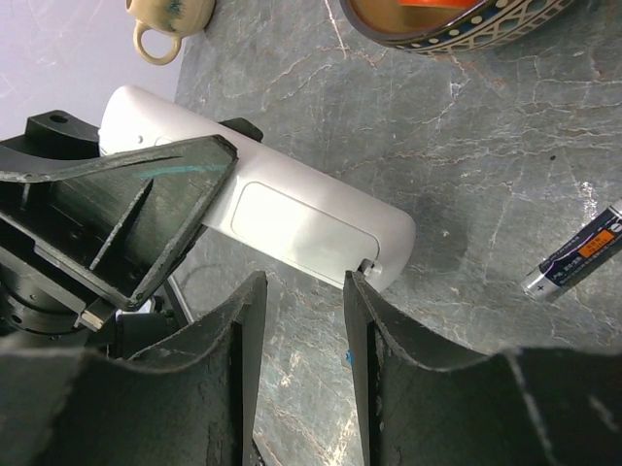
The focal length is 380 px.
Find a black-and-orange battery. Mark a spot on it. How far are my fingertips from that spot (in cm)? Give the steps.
Where the fingertips would meet: pixel (303, 280), depth ~ 14.9 cm
Black-and-orange battery: pixel (579, 256), depth ~ 12.3 cm
Ahead = object depth - fingertip depth = 12.3 - 14.9 = -2.6 cm
Right of the fingertips ~ 9.1 cm
Down from the fingertips ~ -1.1 cm
Distance = sqrt(ahead**2 + right**2 + down**2) = sqrt((-2.6)**2 + 9.1**2 + (-1.1)**2) = 9.5 cm
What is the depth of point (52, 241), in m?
0.157
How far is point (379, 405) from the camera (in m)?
0.080
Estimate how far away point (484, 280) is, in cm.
15.7
